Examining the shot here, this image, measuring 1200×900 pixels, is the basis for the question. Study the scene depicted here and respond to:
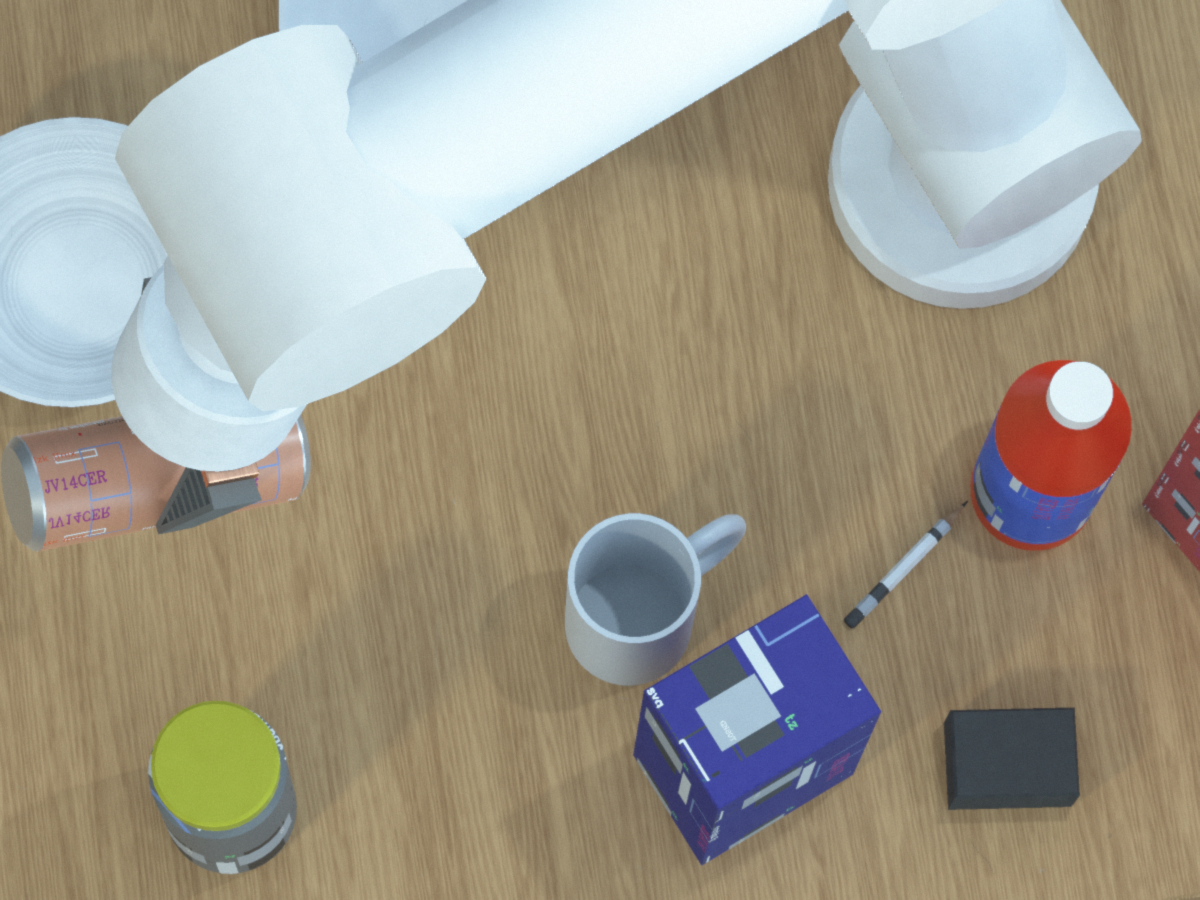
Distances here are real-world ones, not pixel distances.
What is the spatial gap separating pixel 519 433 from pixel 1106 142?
1.143 feet

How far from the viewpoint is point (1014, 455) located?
202.2cm

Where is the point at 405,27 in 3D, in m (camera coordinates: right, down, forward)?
(-0.104, -0.225, 2.209)

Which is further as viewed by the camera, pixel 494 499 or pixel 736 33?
pixel 494 499

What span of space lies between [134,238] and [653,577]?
1.070 ft

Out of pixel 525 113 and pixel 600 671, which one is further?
pixel 600 671

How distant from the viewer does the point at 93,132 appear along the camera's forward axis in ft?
7.061

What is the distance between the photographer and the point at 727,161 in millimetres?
2198

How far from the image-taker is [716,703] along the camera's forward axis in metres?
1.955

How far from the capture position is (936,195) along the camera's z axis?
6.692 feet

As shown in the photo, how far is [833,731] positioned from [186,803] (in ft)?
1.014

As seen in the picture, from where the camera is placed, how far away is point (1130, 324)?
7.151 feet

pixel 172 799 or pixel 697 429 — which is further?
pixel 697 429

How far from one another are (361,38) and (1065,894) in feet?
1.911

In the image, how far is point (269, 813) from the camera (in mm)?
1990

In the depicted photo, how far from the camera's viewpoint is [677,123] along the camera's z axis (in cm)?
220.3

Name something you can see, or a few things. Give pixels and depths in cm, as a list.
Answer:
- block (1011, 758): 208.2 cm
- bottle (1050, 454): 200.7 cm

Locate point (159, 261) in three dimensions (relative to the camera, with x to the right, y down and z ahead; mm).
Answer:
(-230, -99, 2170)
